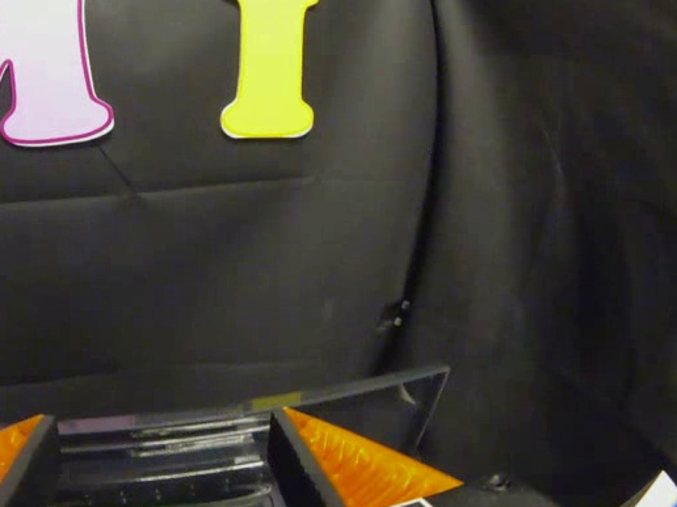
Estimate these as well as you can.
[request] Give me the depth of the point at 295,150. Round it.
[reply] 66 centimetres.
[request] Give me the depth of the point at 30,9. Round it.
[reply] 36 centimetres.
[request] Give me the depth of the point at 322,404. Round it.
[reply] 22 centimetres.
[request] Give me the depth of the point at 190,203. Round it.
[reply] 59 centimetres.
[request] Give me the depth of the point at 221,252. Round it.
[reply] 65 centimetres.
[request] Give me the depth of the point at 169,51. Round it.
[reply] 50 centimetres.
